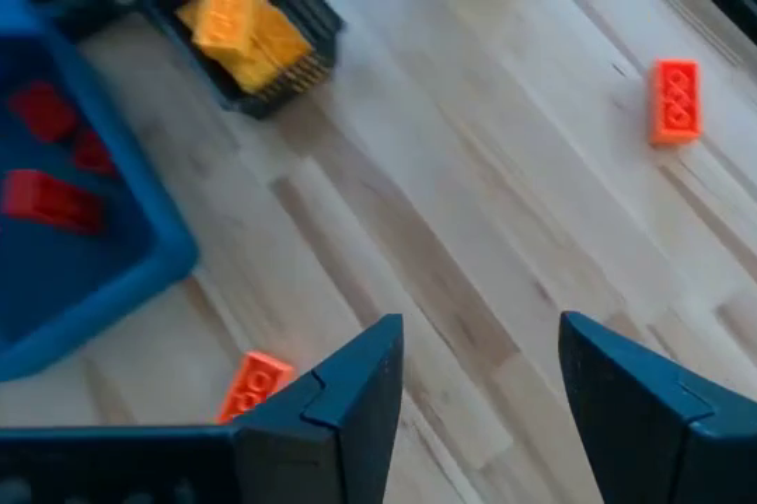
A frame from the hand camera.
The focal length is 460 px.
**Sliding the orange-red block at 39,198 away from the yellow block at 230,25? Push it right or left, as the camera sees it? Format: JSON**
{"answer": "left"}

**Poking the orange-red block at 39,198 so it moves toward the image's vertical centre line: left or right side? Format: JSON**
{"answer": "left"}

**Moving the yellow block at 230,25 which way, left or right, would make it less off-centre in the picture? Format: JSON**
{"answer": "right"}

